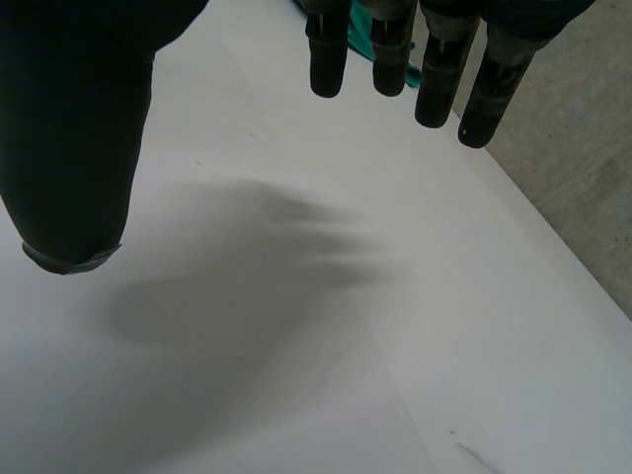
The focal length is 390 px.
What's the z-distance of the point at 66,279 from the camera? The distance from the camera to the point at 66,279 is 0.132 m.
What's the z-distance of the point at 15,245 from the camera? The distance from the camera to the point at 15,245 is 0.130 m.
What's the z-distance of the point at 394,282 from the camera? The distance from the camera to the point at 394,282 is 0.246 m.
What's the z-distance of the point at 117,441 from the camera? The distance from the camera to the point at 117,441 is 0.111 m.
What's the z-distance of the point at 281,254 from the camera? The distance from the camera to the point at 281,254 is 0.203 m.
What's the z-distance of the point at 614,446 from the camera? The distance from the camera to the point at 614,446 is 0.276 m.
